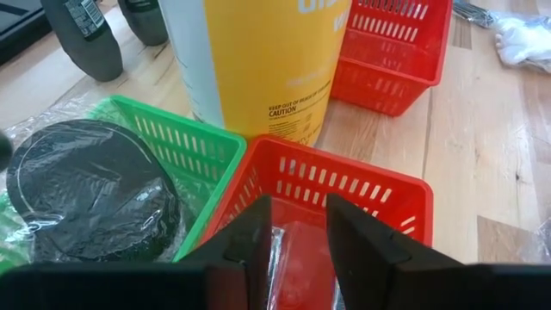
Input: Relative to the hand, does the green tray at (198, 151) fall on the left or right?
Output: left
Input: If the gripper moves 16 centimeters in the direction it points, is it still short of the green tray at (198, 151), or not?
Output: No
